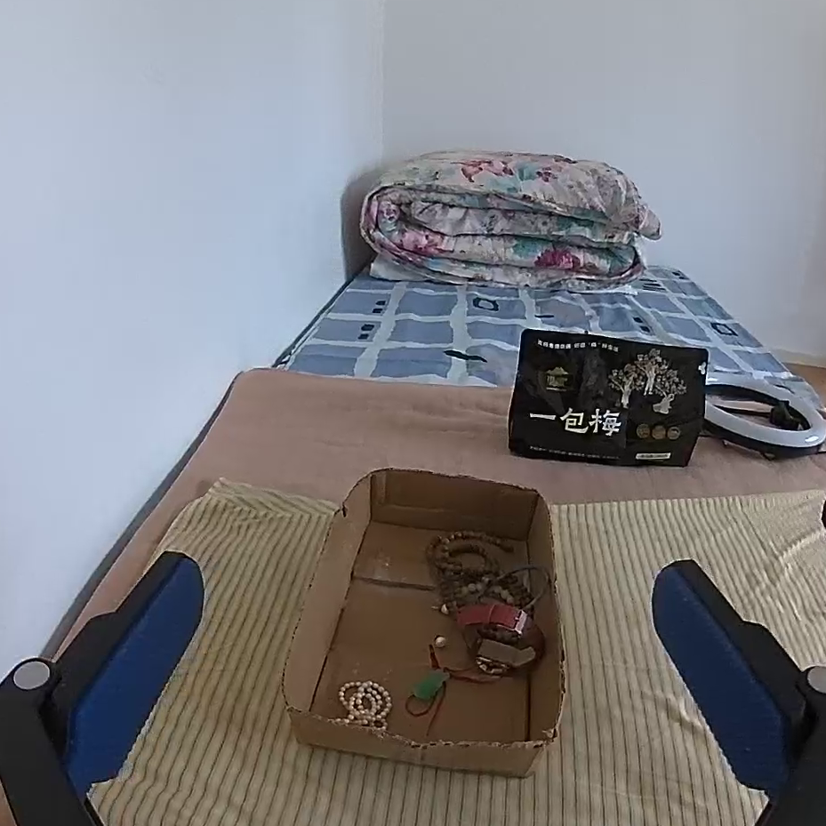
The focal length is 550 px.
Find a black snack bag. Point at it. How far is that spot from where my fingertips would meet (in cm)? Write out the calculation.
Where the fingertips would meet: pixel (421, 548), depth ≈ 13.1 cm
Black snack bag: pixel (590, 396), depth ≈ 61.7 cm
Ahead = object depth - fingertip depth = 61.7 - 13.1 = 48.6 cm
Right of the fingertips ≈ 19.5 cm
Down from the fingertips ≈ -4.6 cm
Total distance = √(ahead² + right² + down²) = √(48.6² + 19.5² + (-4.6)²) = 52.6 cm
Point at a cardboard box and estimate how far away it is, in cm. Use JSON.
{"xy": [373, 616], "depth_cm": 42.1}
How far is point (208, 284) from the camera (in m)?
0.656
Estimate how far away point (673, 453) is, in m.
0.619
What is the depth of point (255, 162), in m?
0.741
